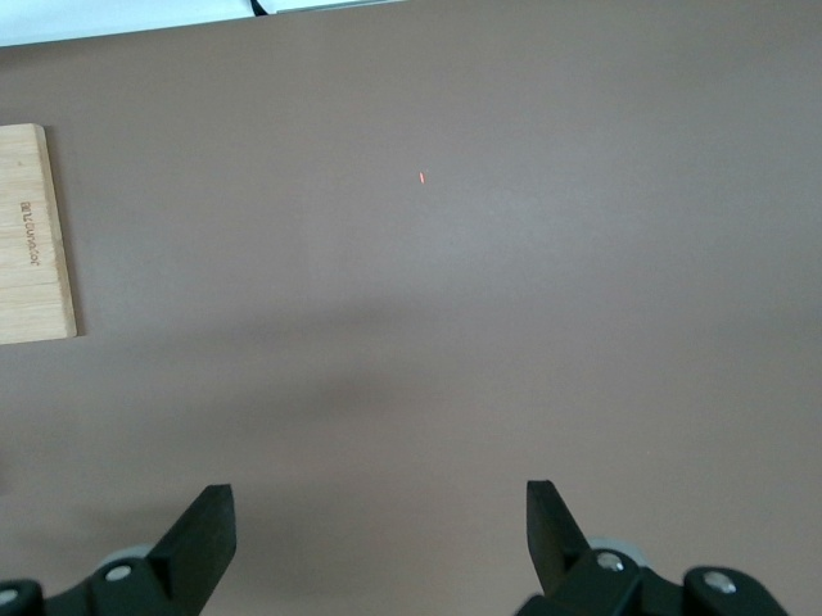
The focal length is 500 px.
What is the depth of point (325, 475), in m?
0.581
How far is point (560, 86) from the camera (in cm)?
54.2
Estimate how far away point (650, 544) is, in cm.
58.7
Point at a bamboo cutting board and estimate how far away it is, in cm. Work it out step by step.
Position in the image: (35, 295)
Edges: (37, 126), (37, 339)
Apparent size = 339 − 126 = 213 px
Actual size ≈ 23.6 cm
Depth = focal length × actual size / apparent size = 500 × 23.6 / 213 = 55.4 cm
